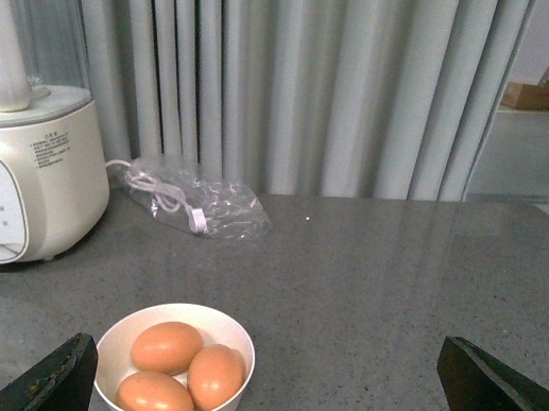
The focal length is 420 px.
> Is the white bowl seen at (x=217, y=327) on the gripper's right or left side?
left
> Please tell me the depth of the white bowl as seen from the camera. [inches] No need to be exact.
14
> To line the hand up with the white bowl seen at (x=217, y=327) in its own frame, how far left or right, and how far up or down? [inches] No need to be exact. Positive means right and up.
[-1, -6]
